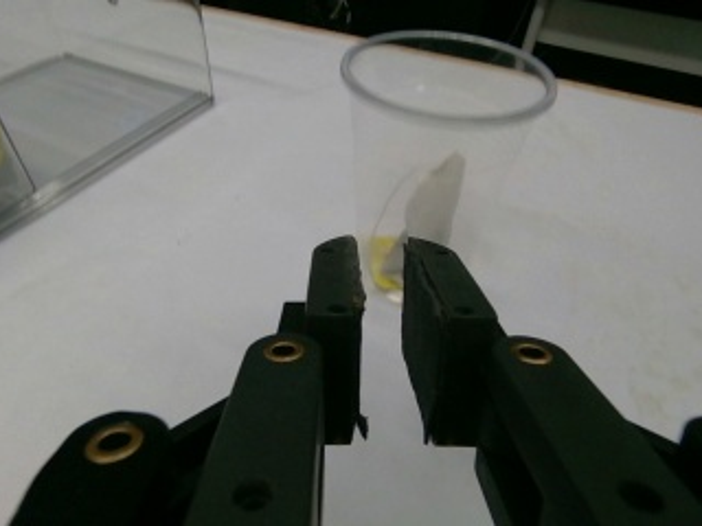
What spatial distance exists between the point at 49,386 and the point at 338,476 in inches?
4.33

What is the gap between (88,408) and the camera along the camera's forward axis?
0.543ft

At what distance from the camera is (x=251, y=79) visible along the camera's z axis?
360 mm

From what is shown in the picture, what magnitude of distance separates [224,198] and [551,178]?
0.19 metres

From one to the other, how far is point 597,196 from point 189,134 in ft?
0.81

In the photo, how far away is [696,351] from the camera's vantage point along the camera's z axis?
19.7cm

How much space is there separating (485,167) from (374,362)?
0.08m

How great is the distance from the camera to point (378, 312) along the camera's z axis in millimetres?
203

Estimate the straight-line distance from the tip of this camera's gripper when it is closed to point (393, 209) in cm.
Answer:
7.1

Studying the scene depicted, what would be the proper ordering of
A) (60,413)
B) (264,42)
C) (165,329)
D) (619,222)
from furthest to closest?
(264,42) → (619,222) → (165,329) → (60,413)

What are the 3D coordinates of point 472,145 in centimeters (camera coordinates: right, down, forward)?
(3.7, -3.5, 14.4)

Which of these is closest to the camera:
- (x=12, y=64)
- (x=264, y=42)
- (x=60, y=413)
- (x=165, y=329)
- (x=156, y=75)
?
(x=60, y=413)

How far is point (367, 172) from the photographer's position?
171 mm

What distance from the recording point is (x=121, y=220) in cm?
23.8

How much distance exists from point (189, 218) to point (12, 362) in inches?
3.94

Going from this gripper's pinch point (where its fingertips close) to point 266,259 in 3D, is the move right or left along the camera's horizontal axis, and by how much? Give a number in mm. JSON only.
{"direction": "left", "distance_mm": 46}

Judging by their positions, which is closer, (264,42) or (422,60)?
(422,60)

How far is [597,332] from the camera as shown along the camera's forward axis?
0.661 feet

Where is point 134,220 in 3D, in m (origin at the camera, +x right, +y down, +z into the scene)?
(-0.109, -0.022, 0.239)

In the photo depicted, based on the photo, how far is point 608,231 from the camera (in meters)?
0.25

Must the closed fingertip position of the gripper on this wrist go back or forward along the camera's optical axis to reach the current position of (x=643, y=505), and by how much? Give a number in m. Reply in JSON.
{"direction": "back", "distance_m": 0.067}

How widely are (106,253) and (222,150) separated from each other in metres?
0.10

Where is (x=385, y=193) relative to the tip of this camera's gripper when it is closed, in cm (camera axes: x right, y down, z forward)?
(0.6, -3.1, 6.0)

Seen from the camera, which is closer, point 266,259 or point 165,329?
point 165,329

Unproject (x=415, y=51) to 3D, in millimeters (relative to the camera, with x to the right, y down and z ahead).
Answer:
(24, -78, 176)

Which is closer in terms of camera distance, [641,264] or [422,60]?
[422,60]

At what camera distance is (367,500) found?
0.15 metres
